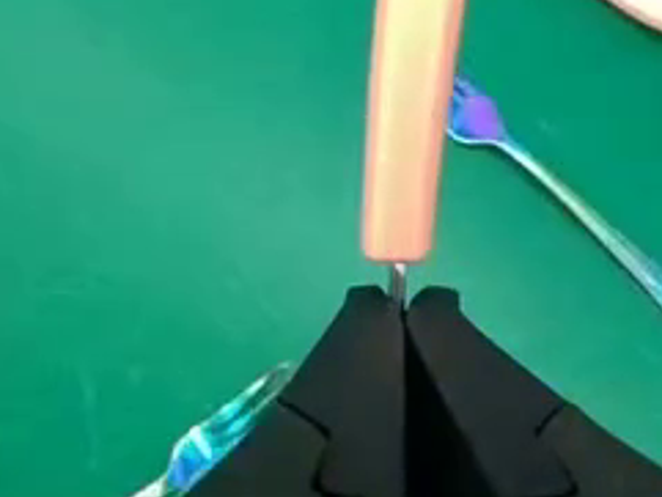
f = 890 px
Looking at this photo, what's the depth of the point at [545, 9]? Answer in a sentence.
The point at [545, 9] sits about 415 millimeters away.

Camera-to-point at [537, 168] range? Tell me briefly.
Estimated at 390 millimeters.

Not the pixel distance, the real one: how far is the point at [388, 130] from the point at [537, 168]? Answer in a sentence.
The distance is about 305 millimeters.

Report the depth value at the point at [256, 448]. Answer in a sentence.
It's roughly 68 millimeters from the lens.

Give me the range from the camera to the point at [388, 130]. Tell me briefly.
Estimated at 97 millimeters.

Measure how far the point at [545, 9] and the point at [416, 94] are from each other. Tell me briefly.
346 millimeters or so.

